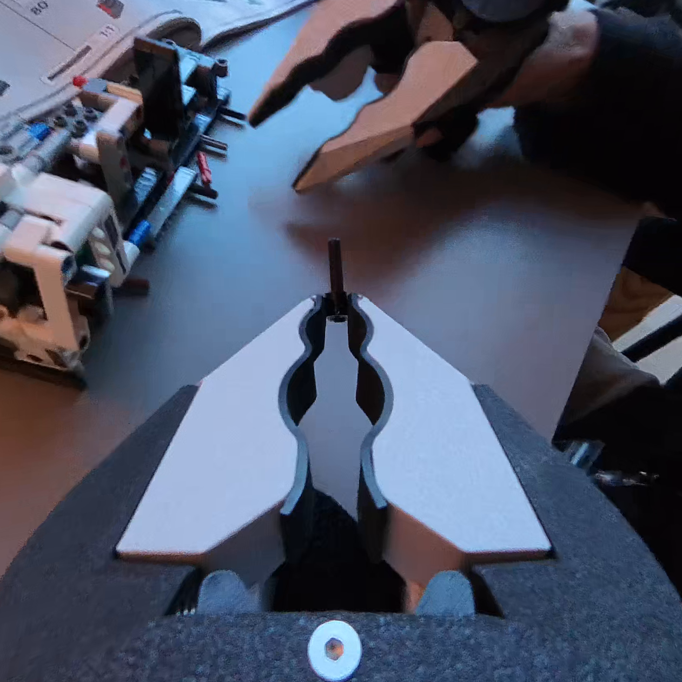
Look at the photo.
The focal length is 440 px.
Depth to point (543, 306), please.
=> 24.8 cm
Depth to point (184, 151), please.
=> 23.7 cm
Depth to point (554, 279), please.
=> 26.2 cm
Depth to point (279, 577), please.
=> 14.9 cm
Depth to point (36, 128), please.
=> 15.0 cm
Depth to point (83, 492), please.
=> 7.2 cm
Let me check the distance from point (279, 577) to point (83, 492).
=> 9.8 cm
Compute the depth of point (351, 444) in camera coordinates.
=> 18.1 cm
